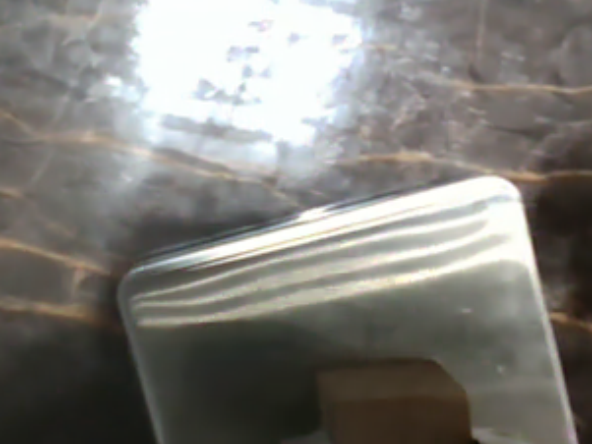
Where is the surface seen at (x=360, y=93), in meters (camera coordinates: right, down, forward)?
(0.017, -0.033, 0.233)

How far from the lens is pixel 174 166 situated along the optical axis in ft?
0.75

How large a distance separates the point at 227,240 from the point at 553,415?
0.10 metres

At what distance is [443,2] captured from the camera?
23.4cm

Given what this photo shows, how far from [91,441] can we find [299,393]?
5.9 cm

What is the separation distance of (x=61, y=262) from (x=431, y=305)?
0.315 feet

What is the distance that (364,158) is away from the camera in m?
0.23

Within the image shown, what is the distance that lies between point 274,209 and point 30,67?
0.07 m

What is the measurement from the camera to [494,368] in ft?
0.75

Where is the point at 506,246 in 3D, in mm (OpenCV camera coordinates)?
(54, 6, 232)

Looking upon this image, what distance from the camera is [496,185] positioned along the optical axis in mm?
231

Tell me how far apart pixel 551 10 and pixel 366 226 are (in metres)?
0.07

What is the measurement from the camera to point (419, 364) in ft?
0.69

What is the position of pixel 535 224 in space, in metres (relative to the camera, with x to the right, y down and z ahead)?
(0.064, 0.001, 0.241)

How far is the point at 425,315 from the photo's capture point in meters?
0.23

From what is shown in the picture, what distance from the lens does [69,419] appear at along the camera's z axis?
0.765 ft

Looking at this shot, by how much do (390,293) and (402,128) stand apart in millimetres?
44

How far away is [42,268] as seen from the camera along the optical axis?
9.01 inches
